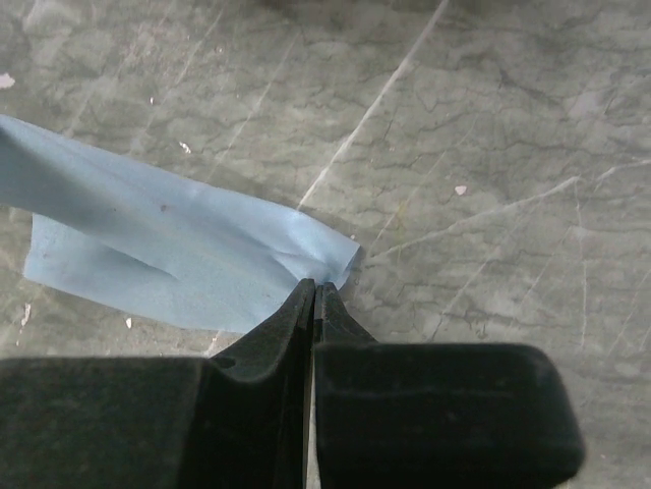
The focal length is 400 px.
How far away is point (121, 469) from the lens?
0.091ft

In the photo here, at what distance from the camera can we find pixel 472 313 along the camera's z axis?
16.6 cm

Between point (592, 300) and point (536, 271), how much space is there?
2.6 centimetres

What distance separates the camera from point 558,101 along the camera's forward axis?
158mm

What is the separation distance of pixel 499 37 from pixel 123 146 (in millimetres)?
163

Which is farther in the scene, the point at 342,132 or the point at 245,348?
the point at 342,132

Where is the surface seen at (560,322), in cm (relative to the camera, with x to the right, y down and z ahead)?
(9.4, 3.3, 16.3)

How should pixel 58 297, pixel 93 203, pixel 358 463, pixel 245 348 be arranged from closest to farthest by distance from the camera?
pixel 358 463 → pixel 245 348 → pixel 93 203 → pixel 58 297

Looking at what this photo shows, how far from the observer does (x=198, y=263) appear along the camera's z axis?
0.157 m

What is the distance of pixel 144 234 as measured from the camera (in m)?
0.157

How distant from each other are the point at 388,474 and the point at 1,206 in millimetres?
214

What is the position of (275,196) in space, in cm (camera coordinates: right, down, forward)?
(-2.4, -1.9, 16.8)

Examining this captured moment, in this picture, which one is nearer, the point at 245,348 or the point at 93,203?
the point at 245,348

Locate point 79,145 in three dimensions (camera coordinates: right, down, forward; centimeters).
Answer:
(-10.7, -4.1, 16.7)

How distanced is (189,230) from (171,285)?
0.085 ft

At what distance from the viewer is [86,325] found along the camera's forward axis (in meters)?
0.177

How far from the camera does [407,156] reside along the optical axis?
0.164m

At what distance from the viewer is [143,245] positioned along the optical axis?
15.8cm

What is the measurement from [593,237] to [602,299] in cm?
2.5

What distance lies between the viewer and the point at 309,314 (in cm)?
11.5

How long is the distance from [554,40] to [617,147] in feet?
0.162

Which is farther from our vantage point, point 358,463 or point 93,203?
point 93,203

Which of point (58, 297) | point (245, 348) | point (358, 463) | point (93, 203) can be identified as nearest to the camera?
point (358, 463)
